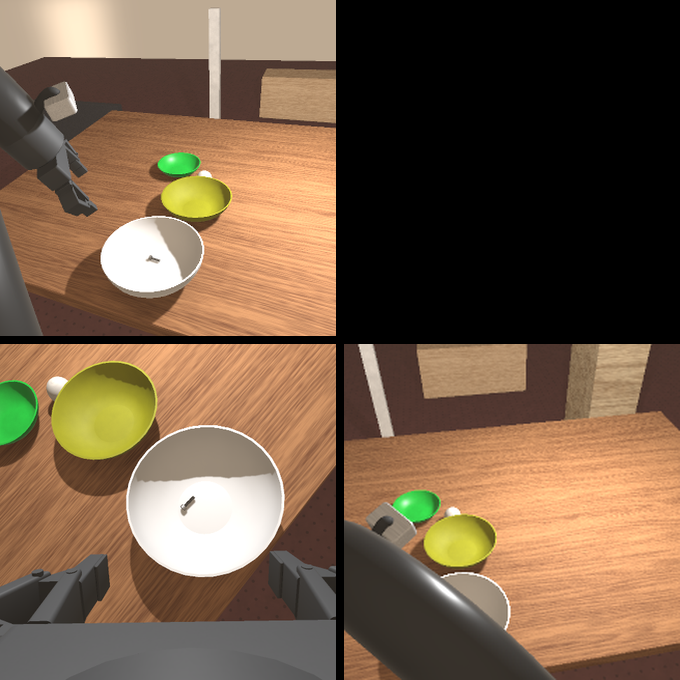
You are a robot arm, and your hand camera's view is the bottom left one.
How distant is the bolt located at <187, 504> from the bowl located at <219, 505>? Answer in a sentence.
The actual distance between the bowl located at <219, 505> and the bolt located at <187, 504> is close to 4.7cm.

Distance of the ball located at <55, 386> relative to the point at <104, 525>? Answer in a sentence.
The direct distance between the point at <104, 525> and the ball located at <55, 386> works out to 24.6cm.

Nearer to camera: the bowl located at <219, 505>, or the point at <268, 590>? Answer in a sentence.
Checking the bowl located at <219, 505> against the point at <268, 590>, the one with less depth is the bowl located at <219, 505>.

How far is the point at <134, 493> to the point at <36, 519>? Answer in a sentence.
Between the point at <134, 493> and the point at <36, 519>, the distance is 18.8cm.

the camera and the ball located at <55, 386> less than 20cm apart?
No

